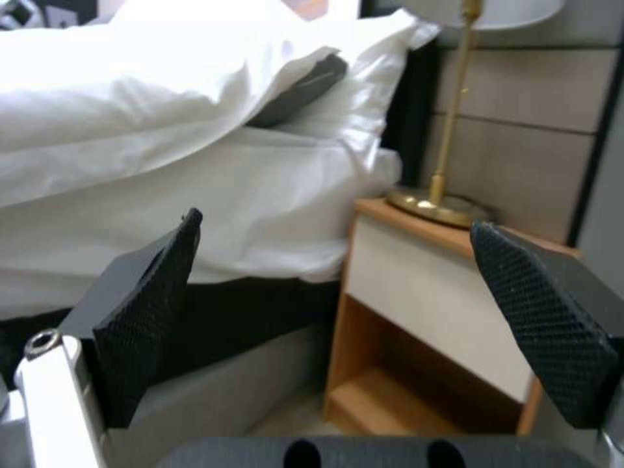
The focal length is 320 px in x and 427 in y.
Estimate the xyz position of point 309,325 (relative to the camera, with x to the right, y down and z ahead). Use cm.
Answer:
(-0.9, 17.4, 79.2)

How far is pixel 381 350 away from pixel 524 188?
49.1 cm

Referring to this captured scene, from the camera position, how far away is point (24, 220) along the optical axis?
0.328m

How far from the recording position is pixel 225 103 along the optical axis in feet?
1.555

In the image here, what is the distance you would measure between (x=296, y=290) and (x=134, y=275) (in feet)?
2.093

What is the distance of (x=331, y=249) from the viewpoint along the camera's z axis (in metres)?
0.740

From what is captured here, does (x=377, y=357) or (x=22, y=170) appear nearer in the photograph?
(x=22, y=170)

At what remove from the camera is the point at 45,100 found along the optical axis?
310 millimetres

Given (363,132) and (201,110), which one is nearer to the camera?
(201,110)

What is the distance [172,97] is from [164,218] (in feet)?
0.415

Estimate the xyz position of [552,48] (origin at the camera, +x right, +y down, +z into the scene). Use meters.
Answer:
(0.529, -0.304, 0.701)

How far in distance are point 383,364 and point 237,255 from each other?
1.851ft

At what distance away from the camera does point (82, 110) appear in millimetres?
336

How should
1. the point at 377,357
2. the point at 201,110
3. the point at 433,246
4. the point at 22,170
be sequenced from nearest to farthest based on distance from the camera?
the point at 22,170, the point at 201,110, the point at 433,246, the point at 377,357

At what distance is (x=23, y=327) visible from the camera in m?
0.377

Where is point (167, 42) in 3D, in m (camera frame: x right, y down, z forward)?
(-0.199, -0.193, 0.432)

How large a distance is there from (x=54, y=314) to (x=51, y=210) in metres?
0.118

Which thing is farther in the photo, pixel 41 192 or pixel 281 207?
pixel 281 207

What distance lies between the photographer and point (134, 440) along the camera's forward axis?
49.0cm

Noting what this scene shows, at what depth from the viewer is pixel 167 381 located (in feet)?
1.760

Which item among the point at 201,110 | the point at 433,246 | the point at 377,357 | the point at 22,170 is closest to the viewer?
the point at 22,170

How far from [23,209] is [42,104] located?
84 mm

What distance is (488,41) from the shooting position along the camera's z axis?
31.11 inches
